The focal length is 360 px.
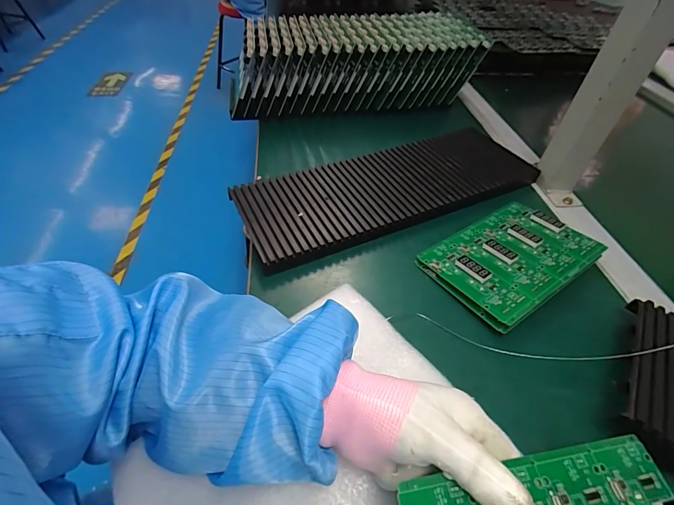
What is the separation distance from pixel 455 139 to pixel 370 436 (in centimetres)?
47.1

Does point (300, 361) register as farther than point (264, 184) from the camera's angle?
No

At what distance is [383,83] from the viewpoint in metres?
0.62

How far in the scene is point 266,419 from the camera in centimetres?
22.0

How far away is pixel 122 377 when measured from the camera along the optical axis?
0.803ft

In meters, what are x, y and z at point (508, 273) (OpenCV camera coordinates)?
(0.181, 0.022, 0.383)

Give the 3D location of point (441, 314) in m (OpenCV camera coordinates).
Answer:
(0.105, 0.062, 0.364)

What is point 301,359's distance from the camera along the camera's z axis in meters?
0.22

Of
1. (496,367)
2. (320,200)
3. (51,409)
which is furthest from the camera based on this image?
(320,200)

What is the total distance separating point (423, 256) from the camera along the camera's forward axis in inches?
16.09

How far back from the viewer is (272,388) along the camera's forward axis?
0.707ft

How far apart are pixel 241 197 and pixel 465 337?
303mm

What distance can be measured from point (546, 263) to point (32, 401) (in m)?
0.45

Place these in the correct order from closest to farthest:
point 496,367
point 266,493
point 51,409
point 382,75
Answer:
point 51,409 < point 266,493 < point 496,367 < point 382,75

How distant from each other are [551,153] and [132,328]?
53.6 centimetres

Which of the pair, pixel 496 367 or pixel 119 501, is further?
pixel 496 367

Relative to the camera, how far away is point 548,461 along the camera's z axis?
0.750 feet

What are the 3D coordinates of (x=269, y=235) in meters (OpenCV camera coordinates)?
(-0.076, -0.020, 0.402)

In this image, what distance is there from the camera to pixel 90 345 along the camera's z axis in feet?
0.79

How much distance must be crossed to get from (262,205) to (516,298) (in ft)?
0.99

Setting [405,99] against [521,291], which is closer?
[521,291]

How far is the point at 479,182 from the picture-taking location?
0.51m

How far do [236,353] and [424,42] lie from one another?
0.56m
